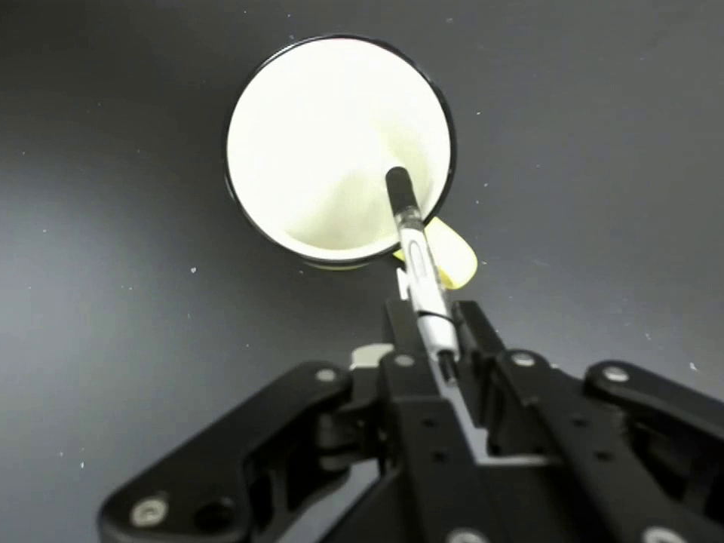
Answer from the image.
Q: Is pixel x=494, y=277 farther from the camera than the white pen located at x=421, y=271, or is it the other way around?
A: pixel x=494, y=277
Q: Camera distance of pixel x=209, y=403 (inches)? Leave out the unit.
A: 11.7
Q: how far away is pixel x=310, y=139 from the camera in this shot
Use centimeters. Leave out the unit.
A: 24.1
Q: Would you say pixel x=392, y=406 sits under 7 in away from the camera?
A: yep
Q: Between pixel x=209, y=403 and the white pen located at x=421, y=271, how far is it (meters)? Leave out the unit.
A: 0.175
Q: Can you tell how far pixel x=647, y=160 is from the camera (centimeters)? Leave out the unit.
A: 32.0
